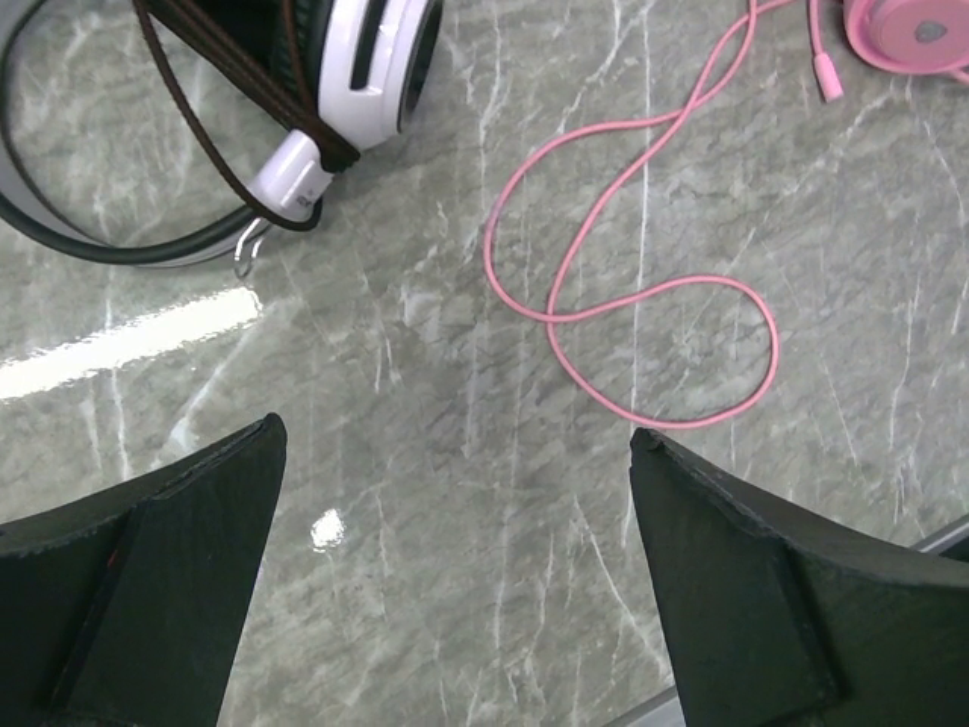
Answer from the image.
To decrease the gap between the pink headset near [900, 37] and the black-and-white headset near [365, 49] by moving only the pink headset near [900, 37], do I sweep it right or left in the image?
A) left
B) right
A) left

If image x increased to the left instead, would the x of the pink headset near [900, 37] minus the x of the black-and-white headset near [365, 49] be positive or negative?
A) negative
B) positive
A) negative

